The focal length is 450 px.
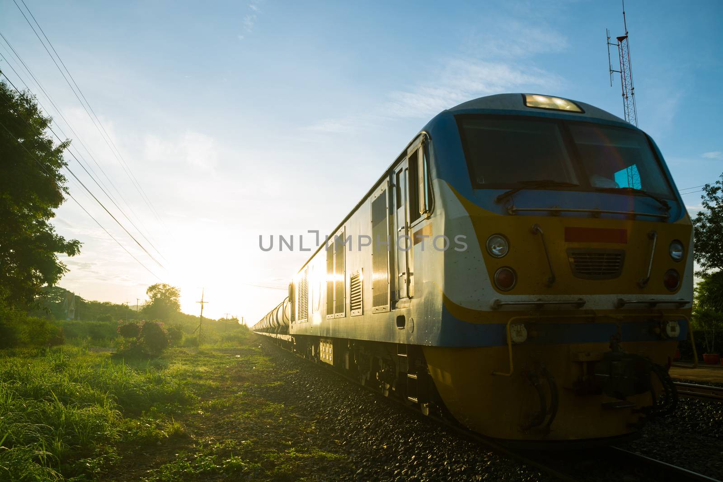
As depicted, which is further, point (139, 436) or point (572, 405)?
point (139, 436)

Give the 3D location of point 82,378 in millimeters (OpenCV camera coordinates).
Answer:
(-5497, 2706, 8953)

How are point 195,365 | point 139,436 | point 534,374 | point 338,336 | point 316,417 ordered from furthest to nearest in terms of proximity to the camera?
point 195,365 > point 338,336 > point 316,417 > point 139,436 > point 534,374

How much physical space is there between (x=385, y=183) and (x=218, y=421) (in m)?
4.71

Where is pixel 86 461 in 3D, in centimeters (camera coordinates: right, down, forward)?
(-294, 235, 485)

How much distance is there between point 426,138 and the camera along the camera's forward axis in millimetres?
4820

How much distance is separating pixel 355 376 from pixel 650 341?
677 cm

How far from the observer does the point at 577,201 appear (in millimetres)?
4246

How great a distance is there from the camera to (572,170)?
14.9 feet

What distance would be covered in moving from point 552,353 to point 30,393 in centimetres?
769

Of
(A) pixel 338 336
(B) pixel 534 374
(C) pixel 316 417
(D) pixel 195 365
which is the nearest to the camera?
(B) pixel 534 374

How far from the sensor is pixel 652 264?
423 cm

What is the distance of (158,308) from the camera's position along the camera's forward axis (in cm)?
7738

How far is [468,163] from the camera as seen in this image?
4438 millimetres

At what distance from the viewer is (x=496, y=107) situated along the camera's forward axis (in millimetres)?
4875

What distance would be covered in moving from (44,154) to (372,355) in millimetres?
21903

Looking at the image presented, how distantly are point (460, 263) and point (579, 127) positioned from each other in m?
2.20

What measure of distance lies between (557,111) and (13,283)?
24.7 meters

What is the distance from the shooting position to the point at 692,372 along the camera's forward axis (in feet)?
40.5

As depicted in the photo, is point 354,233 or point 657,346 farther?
point 354,233

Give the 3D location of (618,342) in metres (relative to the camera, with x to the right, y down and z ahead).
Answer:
(2.25, 0.89, 3.97)

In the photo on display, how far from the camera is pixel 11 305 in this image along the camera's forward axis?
23.2m

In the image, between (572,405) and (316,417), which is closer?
(572,405)
